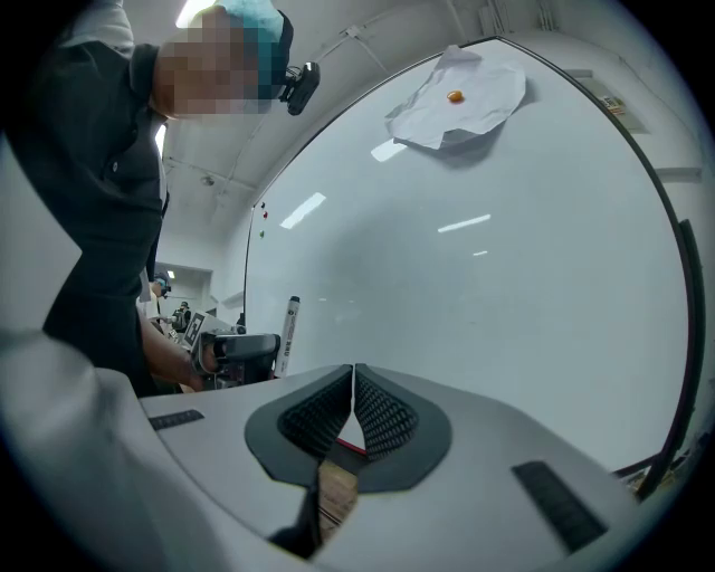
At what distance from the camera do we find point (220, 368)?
19.3 cm

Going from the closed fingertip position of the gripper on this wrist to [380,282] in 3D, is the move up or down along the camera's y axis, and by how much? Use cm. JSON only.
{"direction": "up", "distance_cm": 5.6}

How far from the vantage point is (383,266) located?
256 millimetres

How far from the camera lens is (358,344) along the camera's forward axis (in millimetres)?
275

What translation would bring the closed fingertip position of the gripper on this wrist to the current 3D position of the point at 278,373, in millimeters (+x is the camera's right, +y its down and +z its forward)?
(-92, 59, 79)

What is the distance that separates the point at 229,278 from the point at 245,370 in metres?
2.829

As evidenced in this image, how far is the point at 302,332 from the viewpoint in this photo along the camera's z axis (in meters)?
0.378

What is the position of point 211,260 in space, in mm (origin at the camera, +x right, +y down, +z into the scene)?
(-2741, -436, 2565)

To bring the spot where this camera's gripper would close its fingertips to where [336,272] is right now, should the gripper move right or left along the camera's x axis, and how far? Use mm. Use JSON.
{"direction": "left", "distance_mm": 33}

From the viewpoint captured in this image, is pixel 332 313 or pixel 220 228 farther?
pixel 220 228

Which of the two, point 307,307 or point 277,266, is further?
point 277,266

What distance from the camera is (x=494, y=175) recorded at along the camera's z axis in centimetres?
16.1

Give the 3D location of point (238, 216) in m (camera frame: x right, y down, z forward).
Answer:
(-2.044, -1.165, 2.420)

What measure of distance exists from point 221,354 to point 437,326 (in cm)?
30.0

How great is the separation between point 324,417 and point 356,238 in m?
0.268

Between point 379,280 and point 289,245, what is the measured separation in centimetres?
30.9

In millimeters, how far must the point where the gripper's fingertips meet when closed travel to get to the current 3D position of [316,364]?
276

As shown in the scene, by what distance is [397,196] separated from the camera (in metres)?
0.249

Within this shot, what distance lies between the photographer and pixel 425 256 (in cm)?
21.7

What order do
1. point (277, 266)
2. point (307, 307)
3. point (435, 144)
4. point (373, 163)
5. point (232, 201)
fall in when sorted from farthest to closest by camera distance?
point (232, 201), point (277, 266), point (307, 307), point (373, 163), point (435, 144)

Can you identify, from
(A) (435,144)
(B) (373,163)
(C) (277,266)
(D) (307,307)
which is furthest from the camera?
(C) (277,266)

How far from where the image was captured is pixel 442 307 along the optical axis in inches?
7.80

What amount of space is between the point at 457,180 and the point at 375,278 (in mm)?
188

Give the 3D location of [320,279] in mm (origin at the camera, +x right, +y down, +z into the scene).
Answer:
(-79, -9, 348)

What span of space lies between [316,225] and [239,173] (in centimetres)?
233.6

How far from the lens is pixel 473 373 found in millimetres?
167

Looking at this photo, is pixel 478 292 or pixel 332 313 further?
pixel 332 313
